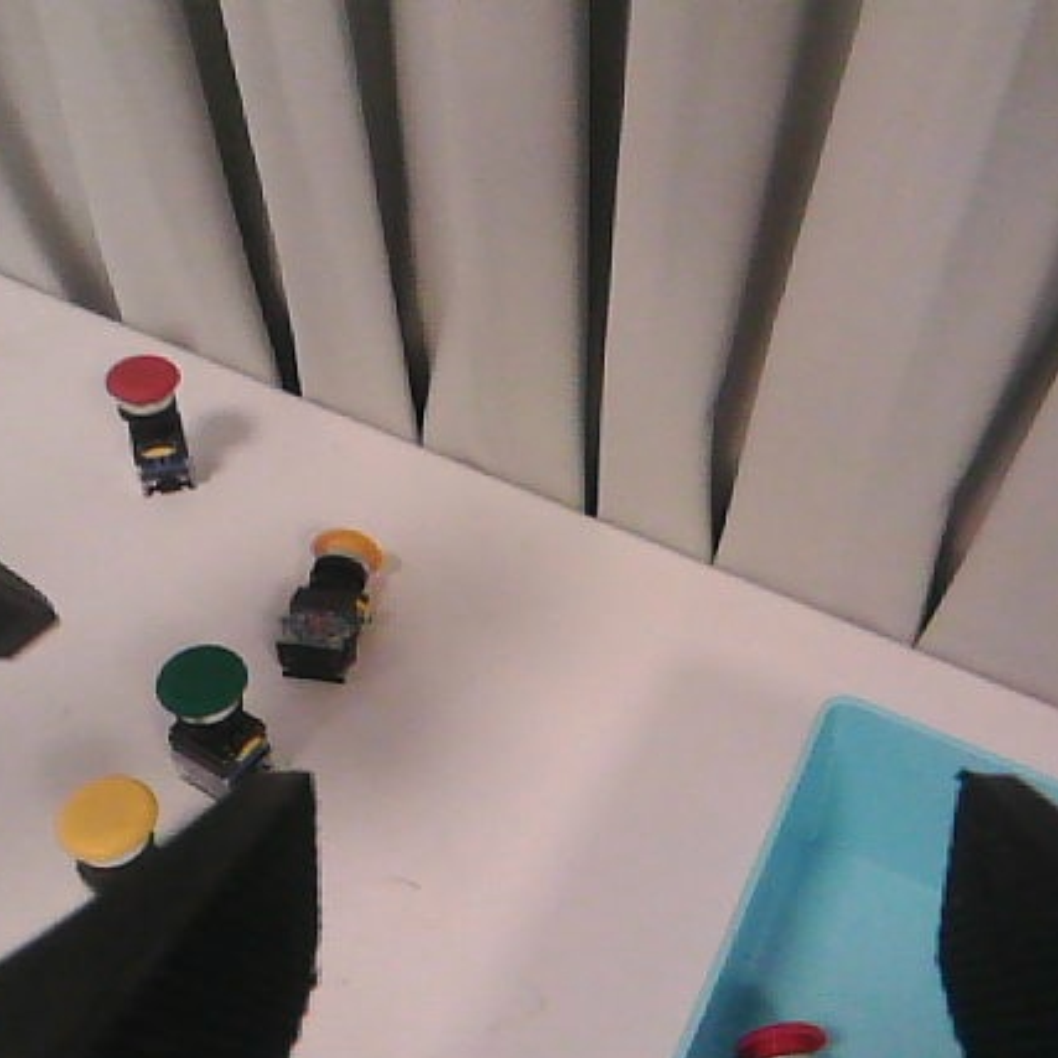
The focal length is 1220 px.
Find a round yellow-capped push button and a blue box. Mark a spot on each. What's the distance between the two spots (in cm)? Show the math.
Round yellow-capped push button: at (107, 818), depth: about 49.4 cm
Blue box: at (828, 947), depth: about 56.2 cm
Gap in the image plane: about 31.0 cm
Depth gap = 56.2 - 49.4 = 6.8 cm
Distance = sqrt(gap in the image plane^2 + depth gap^2) = sqrt(31.0^2 + 6.8^2) = 31.7 cm
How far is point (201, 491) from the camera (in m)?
0.730
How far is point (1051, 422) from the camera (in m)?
0.538
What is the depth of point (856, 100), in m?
0.477
